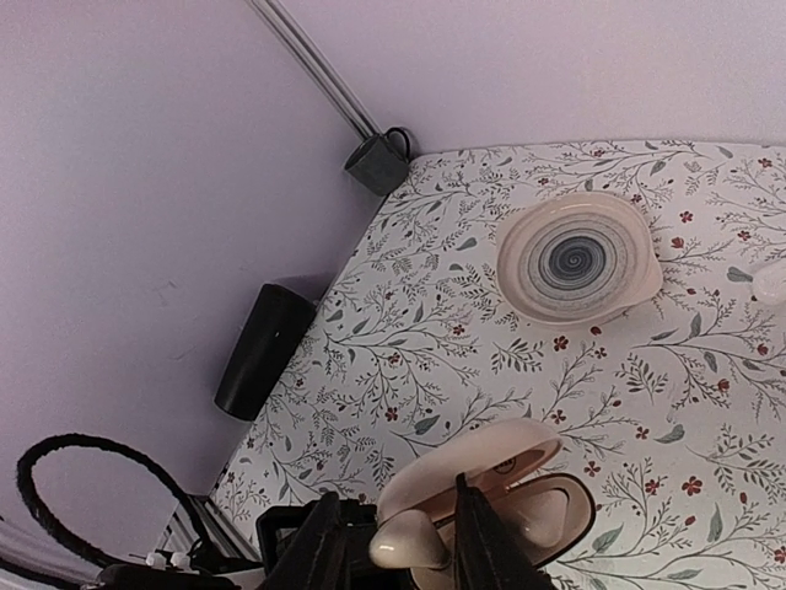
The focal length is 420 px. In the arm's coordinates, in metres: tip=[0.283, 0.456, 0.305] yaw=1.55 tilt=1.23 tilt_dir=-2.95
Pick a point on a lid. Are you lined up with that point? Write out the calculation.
Lid: at (498, 454)
Going straight down, the gripper lands at: (589, 550)
Error right in the picture: about 0.025 m, after correcting for the viewing angle (in raw pixels, the point is left of the landing spot)
Error up in the picture: about 0.011 m
Picture right, in the arm's axes = (cos(yaw), sin(yaw)) = (cos(1.55), sin(1.55)) = (0.021, 1.000)
Picture up, in the arm's axes = (-sin(yaw), cos(yaw)) = (-1.000, 0.021)
Move = error right * picture right + error up * picture up = 0.025 * (0.021, 1.000) + 0.011 * (-1.000, 0.021) = (-0.010, 0.025) m
Goal = tip + move = (0.283, 0.456) + (-0.010, 0.025) = (0.273, 0.481) m
Distance to move = sqrt((-0.010)^2 + 0.025^2) = 0.027 m
Lined up (within 0.02 m)? 0.027 >= 0.02, so no
